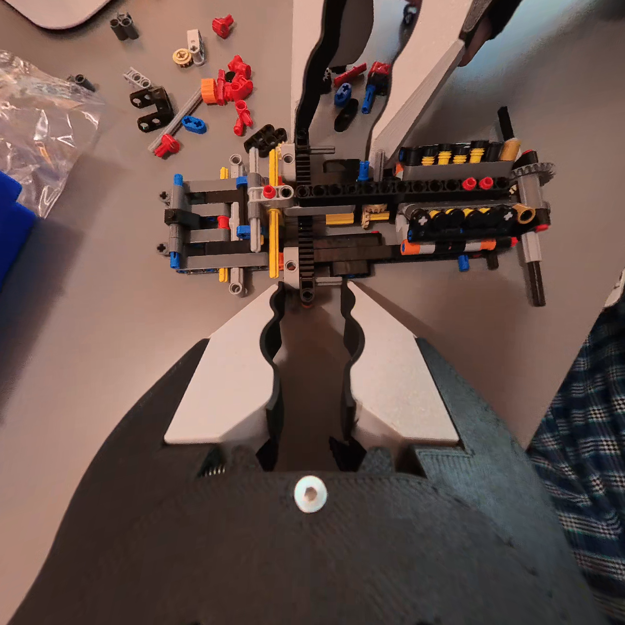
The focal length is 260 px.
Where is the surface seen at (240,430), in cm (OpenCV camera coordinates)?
(-1.8, 2.9, 6.5)

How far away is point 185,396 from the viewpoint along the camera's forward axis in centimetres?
7.2

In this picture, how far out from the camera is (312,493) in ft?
0.17

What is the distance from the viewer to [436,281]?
0.15 metres

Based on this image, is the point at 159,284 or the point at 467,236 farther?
the point at 159,284

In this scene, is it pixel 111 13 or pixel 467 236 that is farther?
pixel 111 13

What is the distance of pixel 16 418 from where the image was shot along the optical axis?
0.482 ft

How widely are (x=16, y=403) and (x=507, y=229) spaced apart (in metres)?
0.28

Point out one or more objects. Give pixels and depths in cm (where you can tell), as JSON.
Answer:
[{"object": "black toothed beam", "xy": [306, 236], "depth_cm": 14.5}, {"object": "long Lego model", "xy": [338, 216], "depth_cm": 15.1}, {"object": "clear bag", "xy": [40, 111]}]

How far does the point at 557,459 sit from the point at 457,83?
278 mm

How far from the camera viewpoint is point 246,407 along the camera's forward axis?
70 millimetres

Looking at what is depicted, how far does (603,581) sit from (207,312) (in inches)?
11.58

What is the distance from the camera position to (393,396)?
72 millimetres

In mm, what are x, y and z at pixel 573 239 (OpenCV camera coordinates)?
(155, -43, 155)

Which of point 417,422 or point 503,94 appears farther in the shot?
point 503,94

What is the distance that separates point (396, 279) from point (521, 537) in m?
0.12

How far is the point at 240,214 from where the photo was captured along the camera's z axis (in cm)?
15.1

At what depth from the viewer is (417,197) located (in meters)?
0.13
